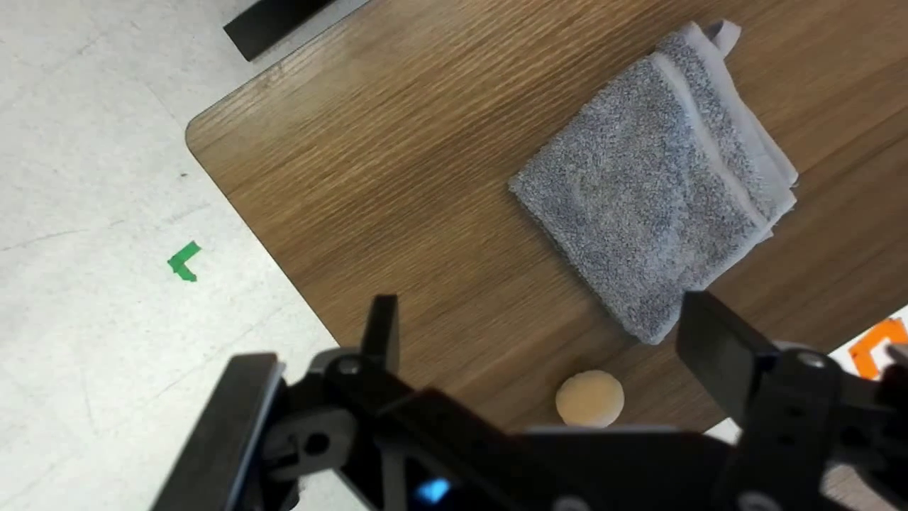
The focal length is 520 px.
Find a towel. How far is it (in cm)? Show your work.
Position in the image: (645, 191)
Endpoints: (575, 268), (745, 105)
Size in the image = √((745 − 575)² + (268 − 105)²) = 236 px
Physical size ≈ 17.1 cm
Depth = focal length × physical size ÷ size in the image = 520 × 17.1 ÷ 236 = 37.7 cm
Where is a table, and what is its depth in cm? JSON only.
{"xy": [369, 184], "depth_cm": 38.0}
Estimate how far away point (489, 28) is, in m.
0.364
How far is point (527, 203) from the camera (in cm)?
38.7
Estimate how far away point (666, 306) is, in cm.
41.1
